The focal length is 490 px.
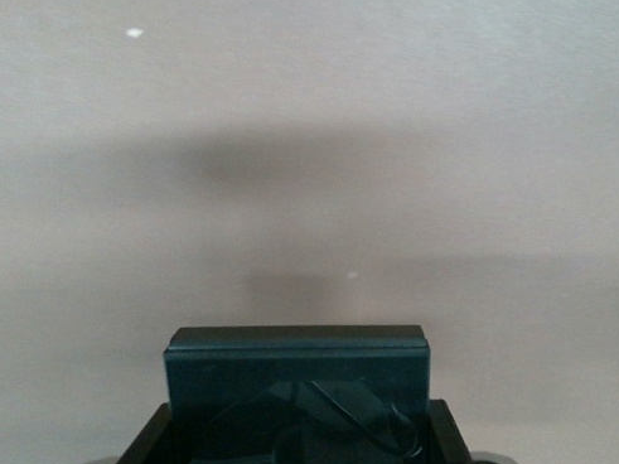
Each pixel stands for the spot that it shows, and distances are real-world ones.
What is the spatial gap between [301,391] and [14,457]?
0.767 feet

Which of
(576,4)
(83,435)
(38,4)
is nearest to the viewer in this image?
(576,4)

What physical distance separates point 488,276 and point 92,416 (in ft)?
0.706

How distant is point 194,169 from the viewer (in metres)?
0.216

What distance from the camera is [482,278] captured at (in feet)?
0.699

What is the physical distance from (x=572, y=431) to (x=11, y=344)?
0.285 m

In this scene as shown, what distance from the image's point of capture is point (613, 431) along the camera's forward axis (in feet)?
0.742

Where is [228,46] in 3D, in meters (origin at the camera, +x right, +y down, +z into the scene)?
(-0.032, -0.075, 0.199)

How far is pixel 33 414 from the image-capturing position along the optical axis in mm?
266

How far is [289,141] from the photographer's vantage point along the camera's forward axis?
207 mm

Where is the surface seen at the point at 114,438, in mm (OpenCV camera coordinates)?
(-105, 111, 264)

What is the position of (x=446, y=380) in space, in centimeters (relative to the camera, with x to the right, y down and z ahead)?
(6.6, 7.1, 22.9)

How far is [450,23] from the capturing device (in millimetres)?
186

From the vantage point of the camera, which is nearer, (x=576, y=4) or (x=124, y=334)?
(x=576, y=4)

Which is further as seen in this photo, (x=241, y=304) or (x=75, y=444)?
(x=75, y=444)

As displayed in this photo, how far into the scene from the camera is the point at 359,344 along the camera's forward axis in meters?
0.128

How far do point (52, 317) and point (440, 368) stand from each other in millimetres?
192

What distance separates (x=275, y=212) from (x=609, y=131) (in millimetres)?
142

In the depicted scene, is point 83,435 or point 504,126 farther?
point 83,435

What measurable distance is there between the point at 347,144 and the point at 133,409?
17.6 centimetres

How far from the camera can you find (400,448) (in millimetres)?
131

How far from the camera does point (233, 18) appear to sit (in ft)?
0.643

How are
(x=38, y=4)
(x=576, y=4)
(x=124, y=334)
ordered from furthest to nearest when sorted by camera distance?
(x=124, y=334) > (x=38, y=4) > (x=576, y=4)
